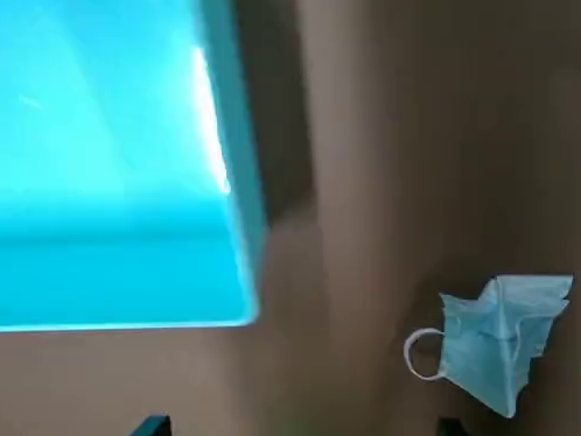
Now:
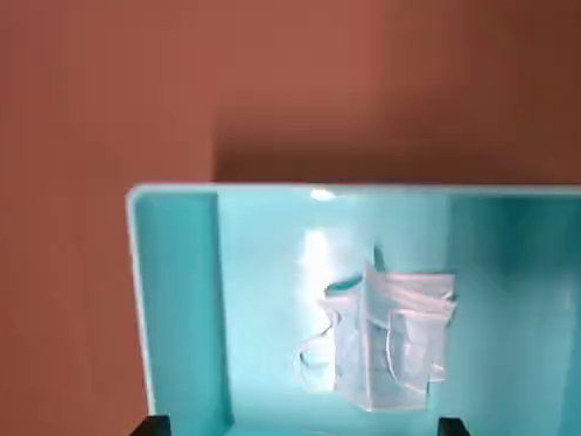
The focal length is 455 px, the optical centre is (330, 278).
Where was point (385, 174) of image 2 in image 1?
out of view
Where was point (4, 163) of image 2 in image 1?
out of view
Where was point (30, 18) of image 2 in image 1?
out of view
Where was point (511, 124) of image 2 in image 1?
out of view
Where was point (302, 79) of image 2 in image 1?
out of view
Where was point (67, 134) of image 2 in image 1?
out of view
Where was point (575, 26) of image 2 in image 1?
out of view
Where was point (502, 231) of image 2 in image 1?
out of view
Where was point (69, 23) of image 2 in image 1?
out of view
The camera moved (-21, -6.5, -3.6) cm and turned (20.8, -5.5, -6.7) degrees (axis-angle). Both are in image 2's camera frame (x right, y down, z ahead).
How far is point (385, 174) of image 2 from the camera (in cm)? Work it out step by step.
Same point in image 1: out of view, so can't triangulate
Estimated depth ≈ 34.9 cm
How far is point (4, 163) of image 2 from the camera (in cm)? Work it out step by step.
Same point in image 1: out of view, so can't triangulate
Estimated depth ≈ 40.3 cm
